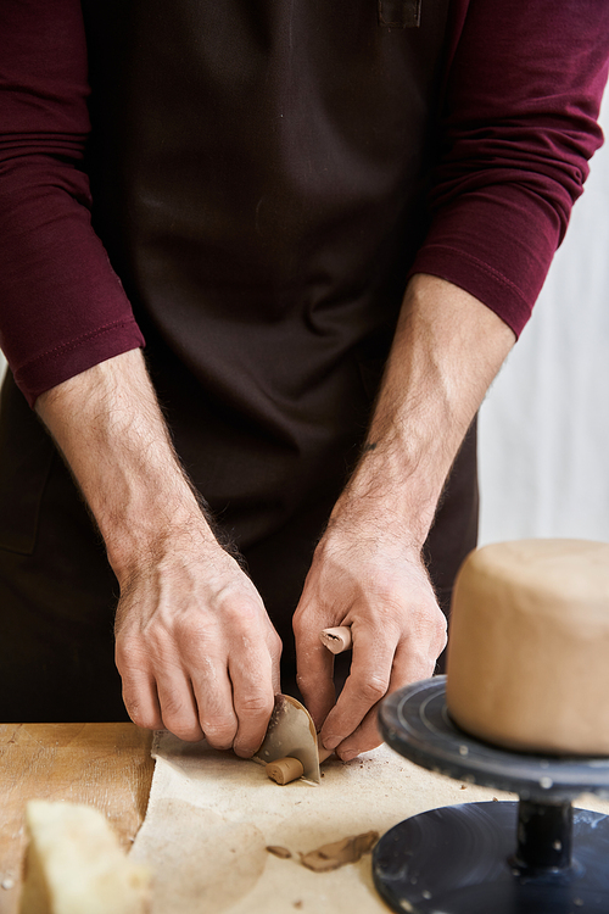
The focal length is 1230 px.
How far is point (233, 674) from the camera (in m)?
0.717
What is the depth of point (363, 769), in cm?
73.1
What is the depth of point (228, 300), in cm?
89.6
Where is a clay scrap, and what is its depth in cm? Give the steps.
Location: (340, 852)
Edges: (303, 865), (378, 837)
Size in the image = sqrt((378 - 303)^2 + (865 - 837)^2) = 80 px
Physical size ≈ 4.1 cm
Distance = focal length * physical size / size in the image = 1230 * 4.1 / 80 = 63.0 cm
